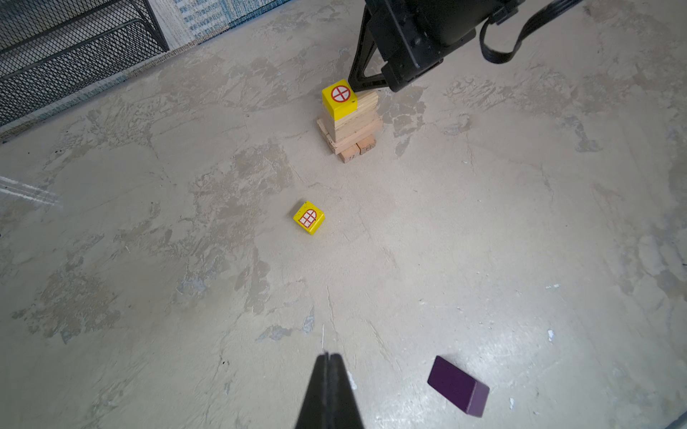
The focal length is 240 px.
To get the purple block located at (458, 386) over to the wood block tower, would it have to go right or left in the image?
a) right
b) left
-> b
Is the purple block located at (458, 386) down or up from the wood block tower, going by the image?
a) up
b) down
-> b
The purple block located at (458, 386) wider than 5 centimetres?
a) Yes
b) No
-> b
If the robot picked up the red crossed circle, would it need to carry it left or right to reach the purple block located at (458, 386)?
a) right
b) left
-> a
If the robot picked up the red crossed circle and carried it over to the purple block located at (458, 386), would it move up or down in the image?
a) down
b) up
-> a
